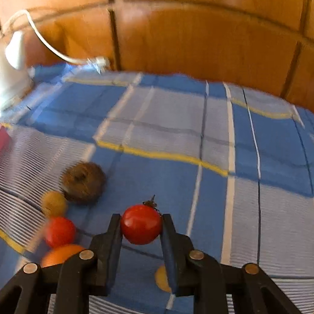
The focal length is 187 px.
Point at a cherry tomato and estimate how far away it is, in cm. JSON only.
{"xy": [141, 224], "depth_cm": 10.4}
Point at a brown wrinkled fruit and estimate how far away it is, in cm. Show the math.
Pixel: (83, 182)
Opposite edges: (65, 193), (103, 171)
Size in pixels = sqrt((103 - 65)^2 + (193 - 171)^2) = 44 px
Real size: about 4.3 cm
Distance = focal length * real size / size in pixels = 187 * 4.3 / 44 = 18.3 cm
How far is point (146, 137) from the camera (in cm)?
23.4
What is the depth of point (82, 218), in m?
0.172
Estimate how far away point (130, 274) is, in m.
0.139
